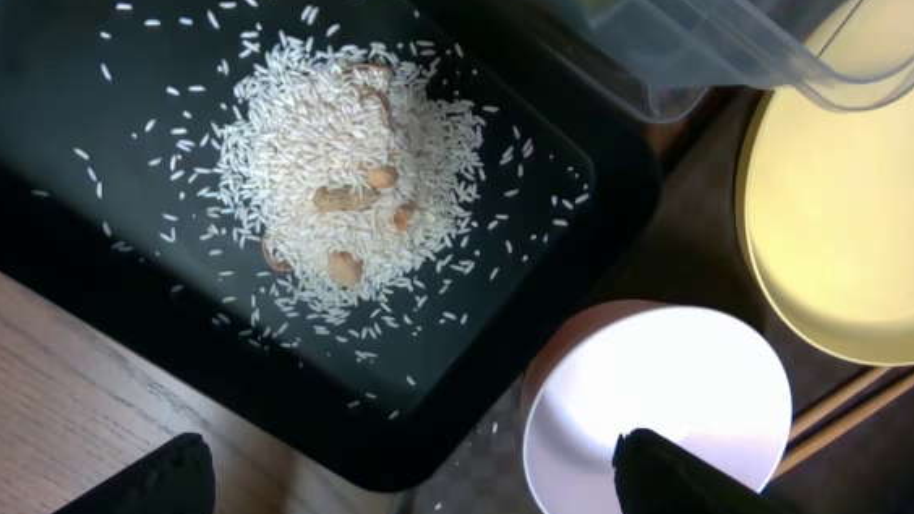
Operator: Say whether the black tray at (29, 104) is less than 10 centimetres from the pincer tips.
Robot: no
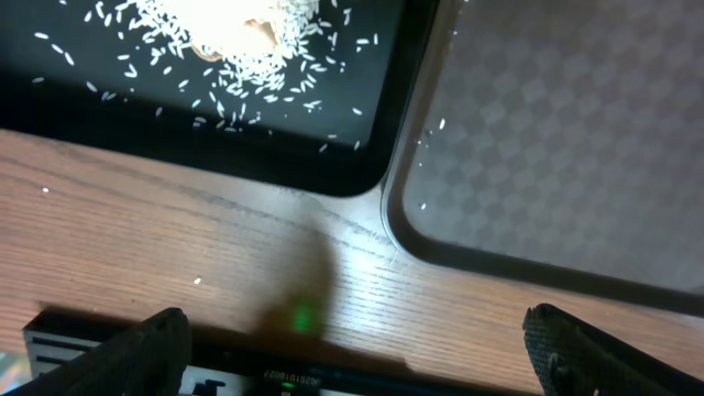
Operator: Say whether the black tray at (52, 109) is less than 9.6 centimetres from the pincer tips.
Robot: no
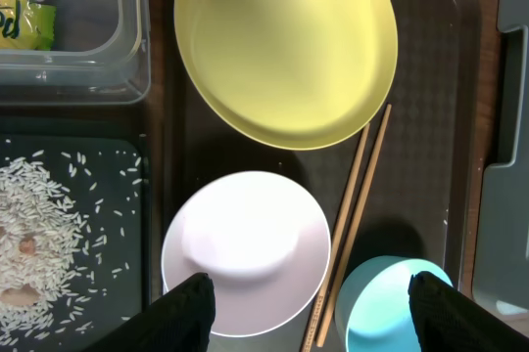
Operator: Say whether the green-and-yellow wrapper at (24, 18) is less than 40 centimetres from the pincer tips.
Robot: yes
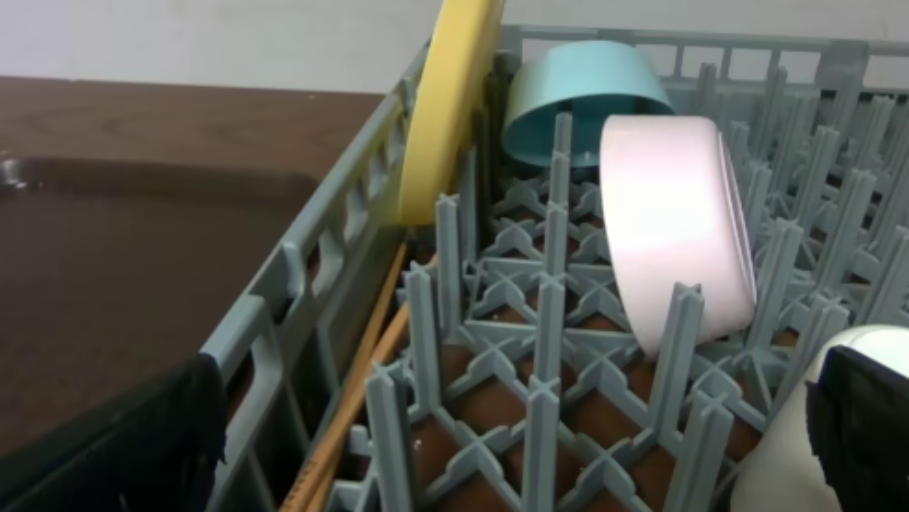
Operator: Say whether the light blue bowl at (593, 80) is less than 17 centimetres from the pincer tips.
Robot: no
